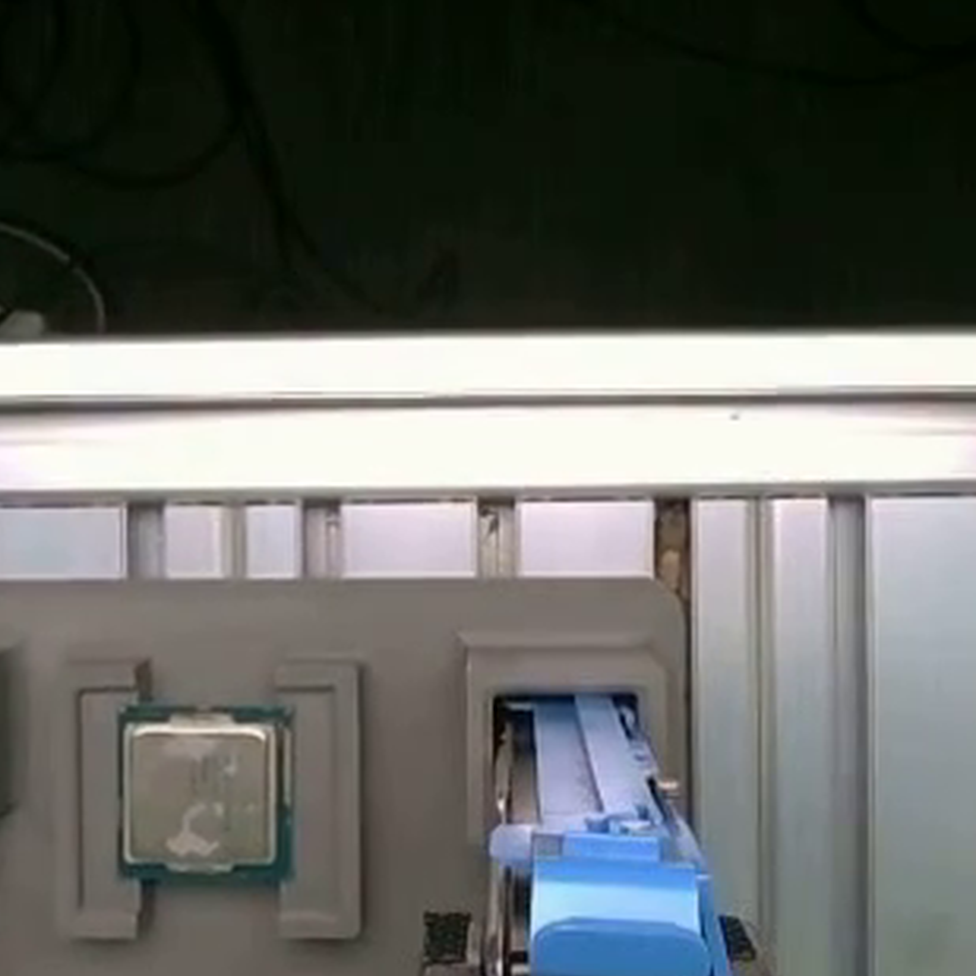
### In millimetres, what is the displacement from the camera's optical center to the processor chip? Use the axes x right, y up, z backward.
(-68, -66, -264)

### Write the position of the disk relative to the camera as x, y, z, in millimetres, using the axes x right, y up, z backward.
(8, -43, -134)

